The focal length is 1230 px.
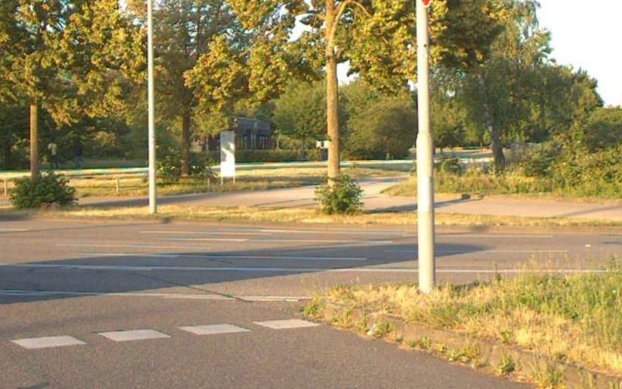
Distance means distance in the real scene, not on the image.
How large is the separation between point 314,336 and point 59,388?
2802 mm

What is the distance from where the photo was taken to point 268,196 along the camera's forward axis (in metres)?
40.3

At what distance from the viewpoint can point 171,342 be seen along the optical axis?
1006 cm

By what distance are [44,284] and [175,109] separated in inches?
1037

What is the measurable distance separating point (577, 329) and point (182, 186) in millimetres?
35384

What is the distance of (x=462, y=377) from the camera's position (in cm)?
852

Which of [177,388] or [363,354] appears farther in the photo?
[363,354]

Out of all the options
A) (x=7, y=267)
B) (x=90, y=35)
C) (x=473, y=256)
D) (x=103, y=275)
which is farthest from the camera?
(x=90, y=35)

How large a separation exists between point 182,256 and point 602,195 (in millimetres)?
19106

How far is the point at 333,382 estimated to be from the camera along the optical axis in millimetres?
8368

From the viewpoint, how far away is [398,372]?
8.68m

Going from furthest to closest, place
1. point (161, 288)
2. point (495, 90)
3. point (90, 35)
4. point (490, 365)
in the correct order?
point (495, 90) → point (90, 35) → point (161, 288) → point (490, 365)

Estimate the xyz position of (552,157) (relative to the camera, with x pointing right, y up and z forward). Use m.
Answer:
(8.26, 1.20, 42.54)

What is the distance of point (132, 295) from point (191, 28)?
1135 inches

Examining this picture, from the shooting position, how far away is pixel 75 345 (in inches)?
392

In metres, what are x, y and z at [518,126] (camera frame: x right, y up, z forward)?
(10.59, 3.29, 63.20)

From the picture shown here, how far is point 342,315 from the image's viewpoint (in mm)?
11385

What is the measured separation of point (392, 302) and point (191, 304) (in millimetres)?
2354

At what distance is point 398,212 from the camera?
32.2 metres

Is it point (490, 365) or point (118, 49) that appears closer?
point (490, 365)

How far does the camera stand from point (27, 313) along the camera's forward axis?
12.0m

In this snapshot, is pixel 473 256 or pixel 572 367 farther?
pixel 473 256

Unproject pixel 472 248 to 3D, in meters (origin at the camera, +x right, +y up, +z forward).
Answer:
(2.79, -0.89, 21.54)
